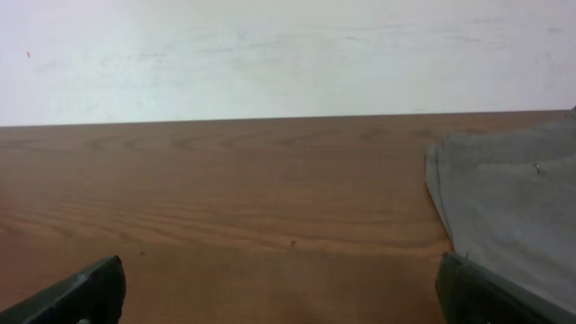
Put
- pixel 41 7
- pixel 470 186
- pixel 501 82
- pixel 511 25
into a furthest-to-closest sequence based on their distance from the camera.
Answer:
pixel 41 7 → pixel 501 82 → pixel 511 25 → pixel 470 186

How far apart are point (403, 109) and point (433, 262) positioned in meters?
0.348

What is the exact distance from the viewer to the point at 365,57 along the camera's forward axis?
1.785 feet

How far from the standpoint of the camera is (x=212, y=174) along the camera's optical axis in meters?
0.471

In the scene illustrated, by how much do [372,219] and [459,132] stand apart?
257mm

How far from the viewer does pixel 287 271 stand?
304 millimetres

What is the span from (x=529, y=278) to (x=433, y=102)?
0.361 m

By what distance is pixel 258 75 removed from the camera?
1.937ft

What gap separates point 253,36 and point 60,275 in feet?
1.472

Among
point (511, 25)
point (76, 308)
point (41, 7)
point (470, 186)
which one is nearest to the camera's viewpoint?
point (76, 308)

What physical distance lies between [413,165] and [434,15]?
0.246m

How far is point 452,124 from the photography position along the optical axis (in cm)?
53.1

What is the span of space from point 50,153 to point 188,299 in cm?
50.4

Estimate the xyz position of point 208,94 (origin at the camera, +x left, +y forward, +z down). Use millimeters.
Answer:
(158, 625, -134)

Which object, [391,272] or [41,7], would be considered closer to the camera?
[391,272]

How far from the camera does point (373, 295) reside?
27.4 cm

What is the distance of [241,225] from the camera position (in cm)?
36.7

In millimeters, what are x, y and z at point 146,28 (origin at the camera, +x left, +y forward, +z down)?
(263, 579, -247)

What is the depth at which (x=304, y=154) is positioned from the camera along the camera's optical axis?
496 mm

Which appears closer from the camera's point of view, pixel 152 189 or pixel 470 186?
pixel 470 186

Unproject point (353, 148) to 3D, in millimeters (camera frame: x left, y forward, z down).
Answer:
(-100, 496, -21)

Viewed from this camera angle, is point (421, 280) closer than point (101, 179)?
Yes

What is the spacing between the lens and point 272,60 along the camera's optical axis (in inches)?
22.48
